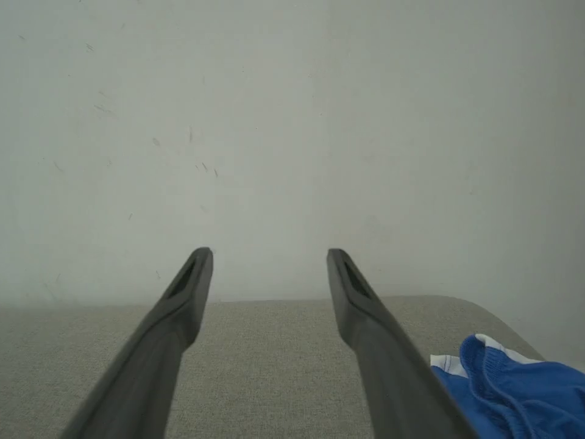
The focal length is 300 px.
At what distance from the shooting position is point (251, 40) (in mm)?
451

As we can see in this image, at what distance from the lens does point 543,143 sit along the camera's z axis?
0.506m

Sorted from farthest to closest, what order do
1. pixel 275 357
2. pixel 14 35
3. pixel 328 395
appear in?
pixel 14 35, pixel 275 357, pixel 328 395

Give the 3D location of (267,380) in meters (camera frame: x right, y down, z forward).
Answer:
(-0.026, 0.166, 0.309)

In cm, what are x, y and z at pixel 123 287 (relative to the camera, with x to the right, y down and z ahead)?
(-35.0, 14.1, 59.6)

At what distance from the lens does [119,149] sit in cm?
50.1

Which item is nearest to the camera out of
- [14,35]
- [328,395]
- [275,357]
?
[328,395]

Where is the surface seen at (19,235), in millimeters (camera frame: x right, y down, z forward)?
(-548, 31, 553)

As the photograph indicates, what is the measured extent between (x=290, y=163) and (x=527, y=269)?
48.2 cm

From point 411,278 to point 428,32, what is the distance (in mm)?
414

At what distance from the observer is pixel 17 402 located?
275 millimetres

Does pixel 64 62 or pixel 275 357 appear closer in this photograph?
pixel 275 357

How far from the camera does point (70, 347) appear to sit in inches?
14.21

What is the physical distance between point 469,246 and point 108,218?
671 mm

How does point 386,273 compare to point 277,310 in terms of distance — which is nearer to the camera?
point 277,310

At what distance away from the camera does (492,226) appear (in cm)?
55.2

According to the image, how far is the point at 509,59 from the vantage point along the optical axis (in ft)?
1.528

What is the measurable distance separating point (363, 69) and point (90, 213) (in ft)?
1.785

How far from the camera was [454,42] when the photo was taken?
45.8 cm

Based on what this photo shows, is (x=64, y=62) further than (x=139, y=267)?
No

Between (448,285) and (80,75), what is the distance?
2.460 feet

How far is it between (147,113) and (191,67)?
105mm

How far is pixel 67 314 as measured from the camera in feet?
1.445
